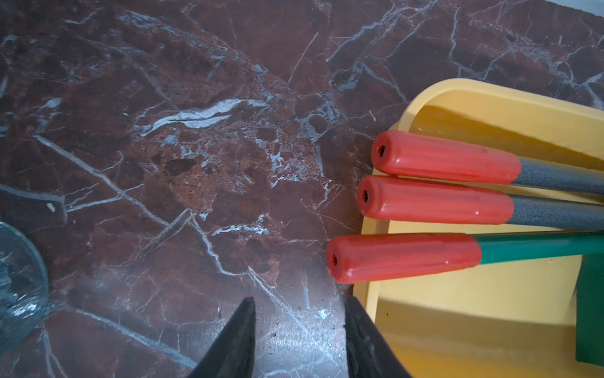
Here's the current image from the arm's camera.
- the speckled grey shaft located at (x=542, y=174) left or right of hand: right
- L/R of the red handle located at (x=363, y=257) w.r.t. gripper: right
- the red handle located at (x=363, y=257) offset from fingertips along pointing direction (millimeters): 26
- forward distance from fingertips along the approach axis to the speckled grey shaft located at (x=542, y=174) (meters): 0.089
